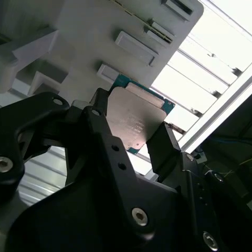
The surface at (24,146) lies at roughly 8.7 centimeters from the camera.
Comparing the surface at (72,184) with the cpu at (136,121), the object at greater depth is the cpu at (136,121).
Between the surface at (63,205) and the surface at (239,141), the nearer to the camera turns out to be the surface at (63,205).
